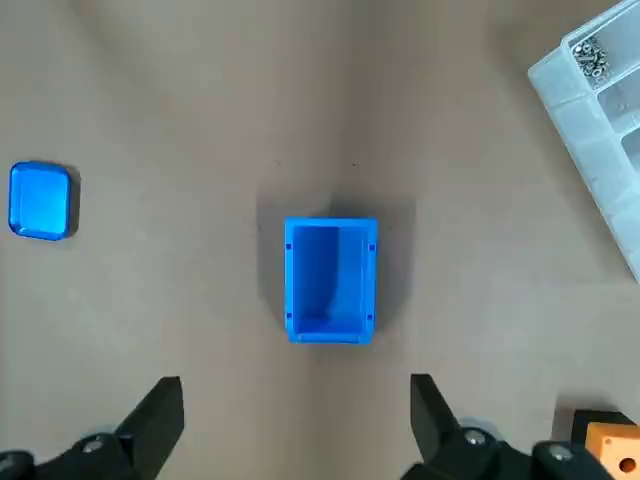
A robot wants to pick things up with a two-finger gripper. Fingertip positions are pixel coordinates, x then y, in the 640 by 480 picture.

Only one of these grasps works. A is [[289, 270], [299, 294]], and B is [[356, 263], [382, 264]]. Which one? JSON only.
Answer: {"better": "B", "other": "too_narrow"}

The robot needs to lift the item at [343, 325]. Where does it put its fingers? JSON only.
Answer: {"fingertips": [[281, 282], [307, 282]]}

